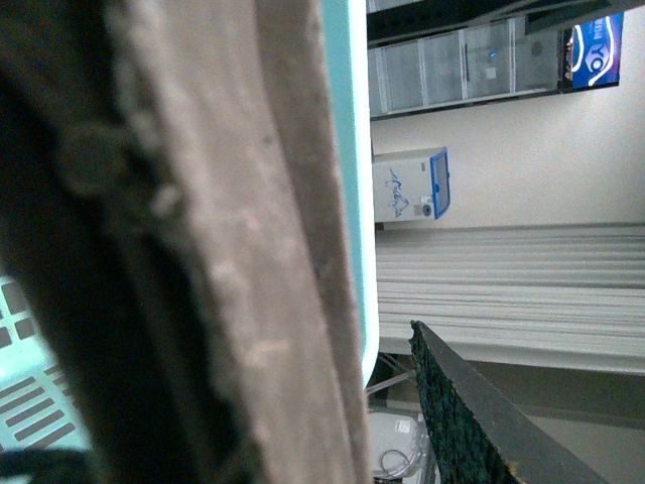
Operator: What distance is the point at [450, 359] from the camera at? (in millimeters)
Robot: 85 millimeters.
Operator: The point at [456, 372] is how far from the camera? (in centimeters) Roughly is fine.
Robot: 8 centimeters.
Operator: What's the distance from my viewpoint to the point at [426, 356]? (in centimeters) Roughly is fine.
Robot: 9 centimeters.
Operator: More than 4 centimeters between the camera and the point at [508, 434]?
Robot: Yes.
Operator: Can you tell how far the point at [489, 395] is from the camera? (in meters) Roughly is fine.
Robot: 0.07 meters.
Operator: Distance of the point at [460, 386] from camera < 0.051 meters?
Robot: No.
